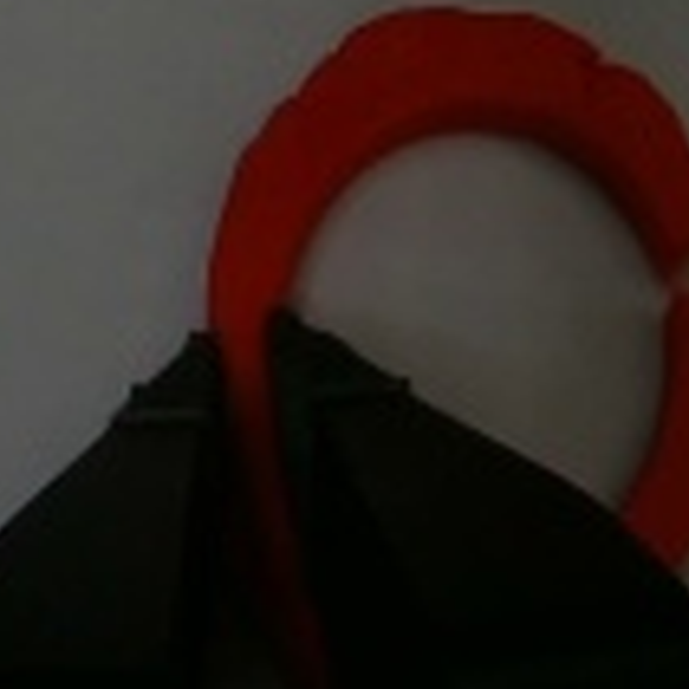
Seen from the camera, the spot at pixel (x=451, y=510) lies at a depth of 95 mm.
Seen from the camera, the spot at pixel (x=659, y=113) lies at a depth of 149 mm.
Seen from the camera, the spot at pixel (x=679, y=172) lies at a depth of 148 mm.
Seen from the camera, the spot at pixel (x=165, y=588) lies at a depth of 85 mm.
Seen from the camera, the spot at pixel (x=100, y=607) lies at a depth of 81 mm.
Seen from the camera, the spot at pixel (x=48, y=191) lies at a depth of 146 mm.
